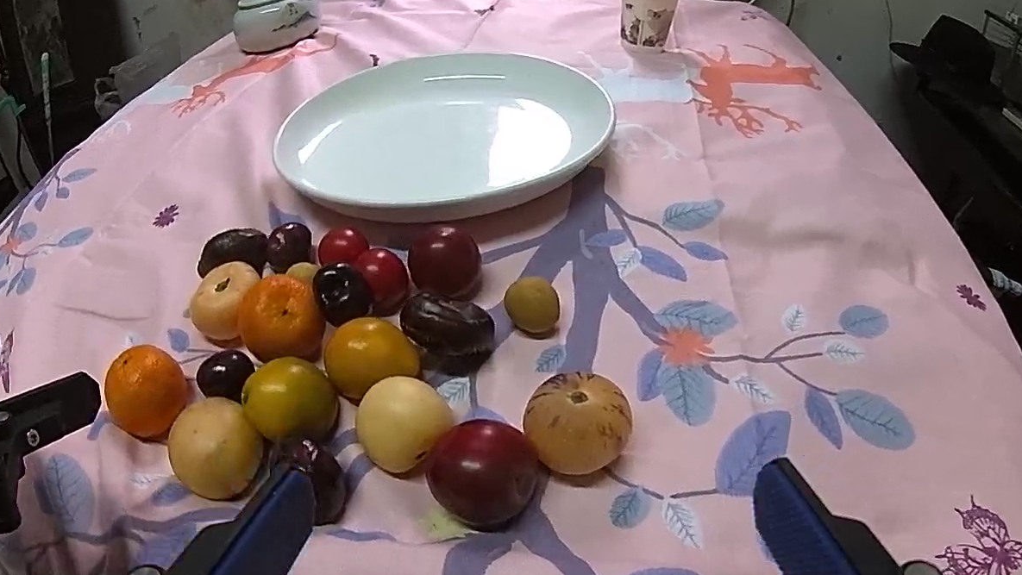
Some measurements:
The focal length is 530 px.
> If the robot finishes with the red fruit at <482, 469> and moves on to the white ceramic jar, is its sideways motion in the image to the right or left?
left
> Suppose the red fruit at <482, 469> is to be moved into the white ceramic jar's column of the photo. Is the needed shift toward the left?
yes
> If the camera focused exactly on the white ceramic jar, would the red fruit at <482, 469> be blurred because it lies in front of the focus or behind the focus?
in front of the focus
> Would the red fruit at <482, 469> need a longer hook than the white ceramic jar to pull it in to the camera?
no
